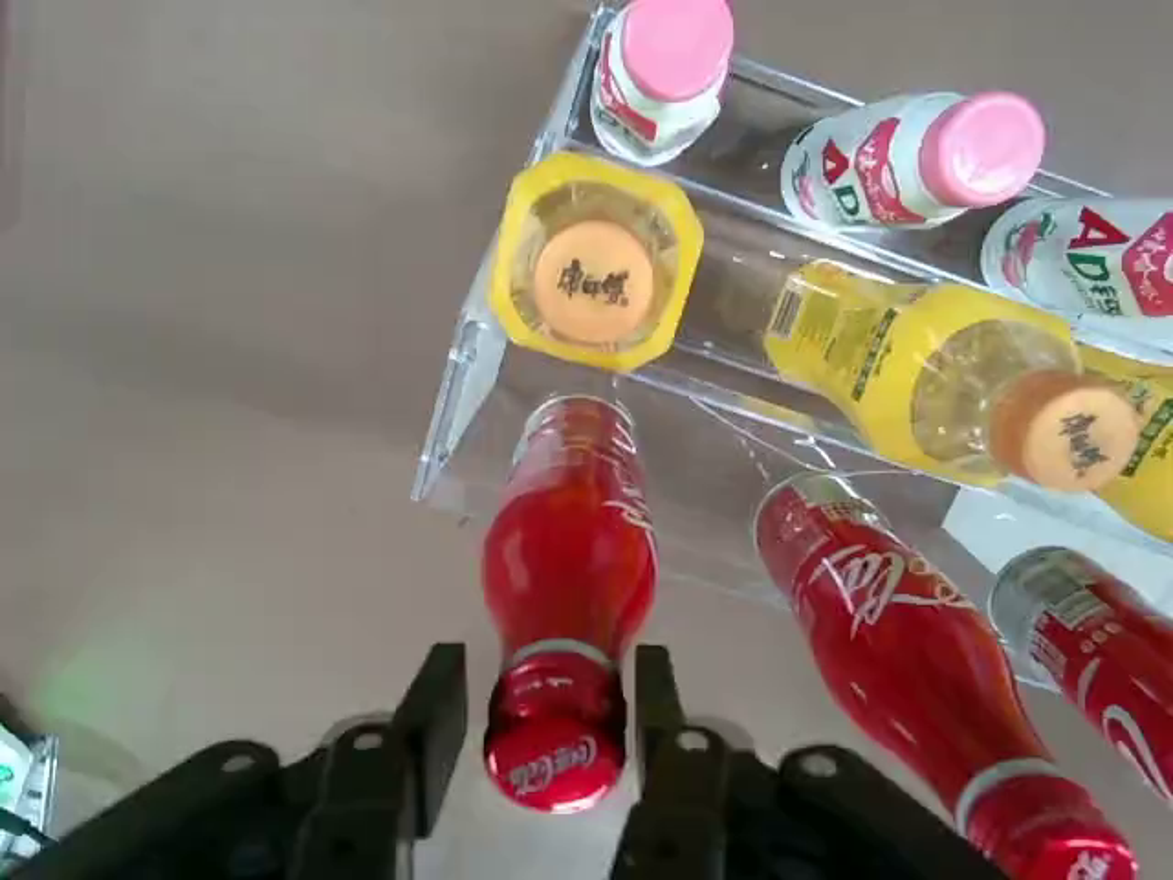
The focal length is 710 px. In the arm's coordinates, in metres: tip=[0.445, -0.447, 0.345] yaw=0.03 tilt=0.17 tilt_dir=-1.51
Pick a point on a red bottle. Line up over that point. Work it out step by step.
Red bottle: at (570, 532)
Going straight down, the gripper lands at: (552, 680)
Offset right in the image ≈ 0.004 m
Offset up in the image ≈ 0.022 m
Image right, in the arm's axes = (cos(yaw), sin(yaw)) = (cos(0.03), sin(0.03)) = (1.000, 0.030)
Image up, in the arm's axes = (-sin(yaw), cos(yaw)) = (-0.030, 1.000)
Move = offset right * image right + offset up * image up = 0.004 * (1.000, 0.030) + 0.022 * (-0.030, 1.000) = (0.003, 0.022) m
Goal = tip + move = (0.445, -0.447) + (0.003, 0.022) = (0.448, -0.425) m
Distance to move = sqrt(0.003^2 + 0.022^2) = 0.022 m
Lined up already (within 0.02 m)? 0.022 >= 0.02, so no
